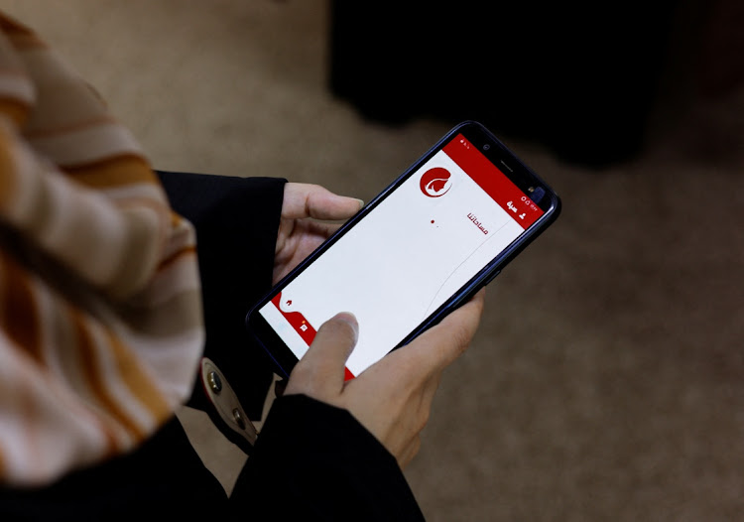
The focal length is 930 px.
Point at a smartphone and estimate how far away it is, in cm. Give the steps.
Pixel: (410, 252)
Opposite edges: (267, 350), (529, 169)
Span in pixels = √((529 − 267)² + (350 − 169)²) = 318 px
Physical span ≈ 13.8 cm
Distance = focal length × physical span / span in pixels = 930 × 13.8 / 318 = 40.4 cm
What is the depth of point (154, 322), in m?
0.274
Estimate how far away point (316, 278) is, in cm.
40.7
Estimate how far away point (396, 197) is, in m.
0.412
